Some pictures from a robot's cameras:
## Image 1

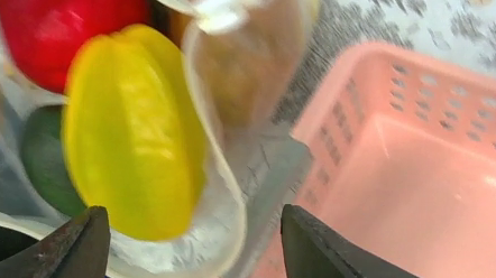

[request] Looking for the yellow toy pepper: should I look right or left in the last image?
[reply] left
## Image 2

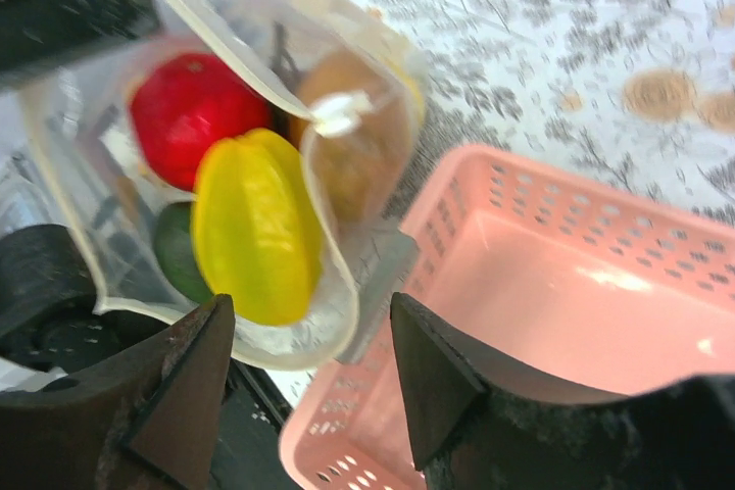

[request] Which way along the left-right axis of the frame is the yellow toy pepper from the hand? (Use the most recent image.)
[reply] left
